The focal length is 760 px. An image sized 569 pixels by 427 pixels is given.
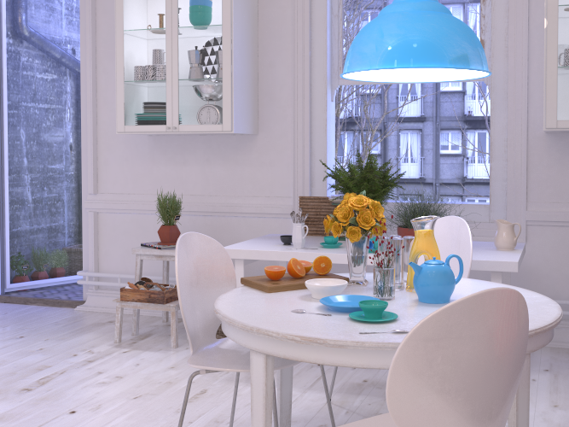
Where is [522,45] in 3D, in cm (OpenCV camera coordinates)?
(139, -98, 432)

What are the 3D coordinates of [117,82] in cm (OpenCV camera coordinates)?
(-106, -84, 483)

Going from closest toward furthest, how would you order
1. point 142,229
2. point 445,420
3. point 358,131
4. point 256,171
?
point 445,420 → point 256,171 → point 142,229 → point 358,131

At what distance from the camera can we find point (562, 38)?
153 inches

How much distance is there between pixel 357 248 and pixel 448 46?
2.61 ft

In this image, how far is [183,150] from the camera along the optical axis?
16.9 feet

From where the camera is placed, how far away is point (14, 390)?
3.66 metres

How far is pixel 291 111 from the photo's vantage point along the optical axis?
4.85 meters

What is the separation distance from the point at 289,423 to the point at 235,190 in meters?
2.27

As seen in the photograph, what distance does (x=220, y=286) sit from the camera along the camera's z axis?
281 cm

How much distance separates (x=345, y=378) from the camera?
3.79m

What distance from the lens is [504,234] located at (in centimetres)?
383

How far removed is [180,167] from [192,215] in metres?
0.34

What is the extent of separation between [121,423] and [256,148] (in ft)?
7.31

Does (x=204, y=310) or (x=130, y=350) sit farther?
(x=130, y=350)

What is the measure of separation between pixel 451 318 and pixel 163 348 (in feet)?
10.1

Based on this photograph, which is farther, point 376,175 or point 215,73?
point 215,73

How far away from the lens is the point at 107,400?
349 cm

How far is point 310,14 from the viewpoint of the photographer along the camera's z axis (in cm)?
478

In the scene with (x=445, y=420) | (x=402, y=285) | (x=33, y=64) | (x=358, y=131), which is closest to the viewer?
(x=445, y=420)

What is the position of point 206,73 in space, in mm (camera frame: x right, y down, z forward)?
(-479, -853, 4608)

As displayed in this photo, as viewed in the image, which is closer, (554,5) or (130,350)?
(554,5)

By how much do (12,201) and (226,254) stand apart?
374cm
